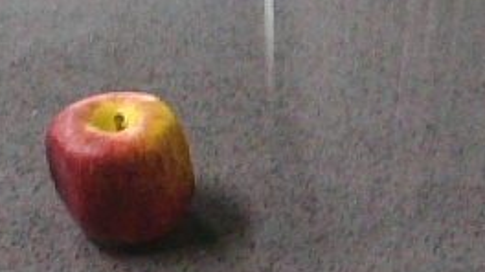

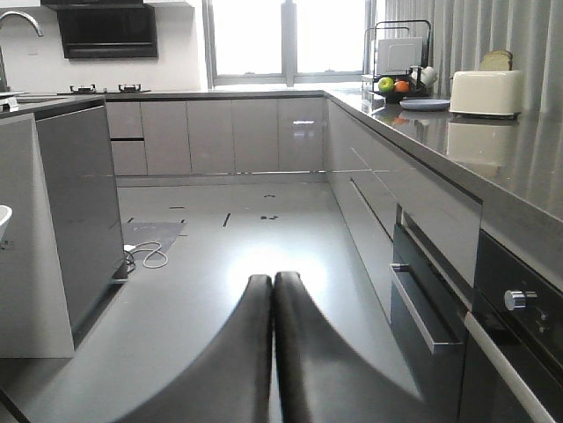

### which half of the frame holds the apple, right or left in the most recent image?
right

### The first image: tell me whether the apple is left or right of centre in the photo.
left

